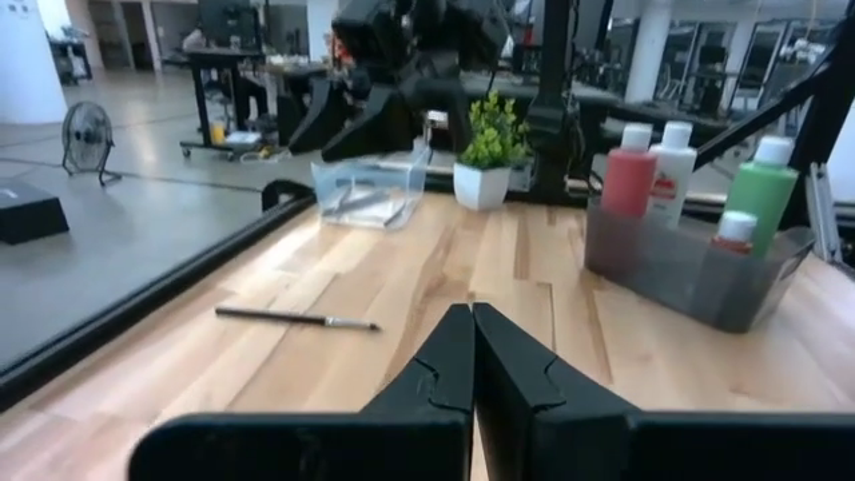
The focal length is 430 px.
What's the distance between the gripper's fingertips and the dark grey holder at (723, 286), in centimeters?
Approx. 38.8 centimeters
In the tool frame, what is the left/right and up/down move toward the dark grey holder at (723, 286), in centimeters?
Right: 25.9 centimeters; down: 11.7 centimeters
